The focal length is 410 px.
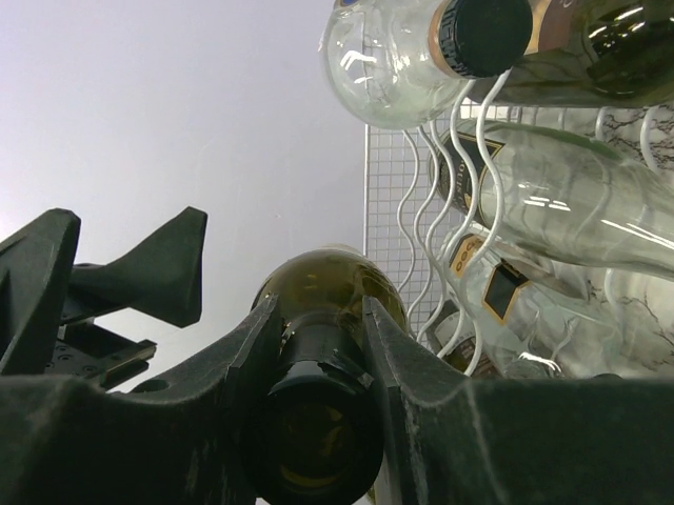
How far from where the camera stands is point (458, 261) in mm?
382

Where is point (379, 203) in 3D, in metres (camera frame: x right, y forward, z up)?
(0.040, 0.420, 0.053)

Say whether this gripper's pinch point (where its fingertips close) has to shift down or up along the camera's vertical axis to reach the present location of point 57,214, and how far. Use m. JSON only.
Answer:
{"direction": "up", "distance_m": 0.036}

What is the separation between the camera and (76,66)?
1.816ft

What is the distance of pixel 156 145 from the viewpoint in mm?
562

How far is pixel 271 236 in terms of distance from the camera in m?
0.575

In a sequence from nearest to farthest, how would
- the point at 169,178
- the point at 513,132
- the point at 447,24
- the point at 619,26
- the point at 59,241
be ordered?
the point at 447,24 < the point at 59,241 < the point at 619,26 < the point at 513,132 < the point at 169,178

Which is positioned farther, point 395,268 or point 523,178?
point 395,268

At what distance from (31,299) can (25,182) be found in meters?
0.498

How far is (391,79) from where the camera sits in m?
0.210

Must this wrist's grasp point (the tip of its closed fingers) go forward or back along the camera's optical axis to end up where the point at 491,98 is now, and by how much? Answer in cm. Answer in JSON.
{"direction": "forward", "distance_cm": 6.3}

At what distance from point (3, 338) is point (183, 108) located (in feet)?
1.579

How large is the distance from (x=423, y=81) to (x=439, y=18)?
0.242ft

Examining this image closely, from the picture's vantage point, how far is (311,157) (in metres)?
0.583

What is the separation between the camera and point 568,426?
0.104 feet

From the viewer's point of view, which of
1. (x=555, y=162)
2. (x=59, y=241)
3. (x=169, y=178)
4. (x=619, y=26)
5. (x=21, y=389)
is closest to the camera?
(x=21, y=389)

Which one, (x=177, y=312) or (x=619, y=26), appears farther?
(x=177, y=312)

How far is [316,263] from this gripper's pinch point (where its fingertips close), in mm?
32

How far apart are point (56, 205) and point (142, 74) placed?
0.214 meters

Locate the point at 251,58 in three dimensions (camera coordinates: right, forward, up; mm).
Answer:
(-126, 580, 279)

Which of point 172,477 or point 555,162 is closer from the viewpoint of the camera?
point 172,477

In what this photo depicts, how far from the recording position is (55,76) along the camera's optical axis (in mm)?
549

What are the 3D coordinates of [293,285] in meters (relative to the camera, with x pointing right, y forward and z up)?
(-0.019, 0.169, -0.012)

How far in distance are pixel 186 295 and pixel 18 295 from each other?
10.4 cm

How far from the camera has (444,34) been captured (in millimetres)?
135

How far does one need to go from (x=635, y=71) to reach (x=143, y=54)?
0.591m

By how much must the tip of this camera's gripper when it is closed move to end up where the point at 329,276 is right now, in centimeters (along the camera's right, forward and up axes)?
(0.1, 2.0, 1.1)
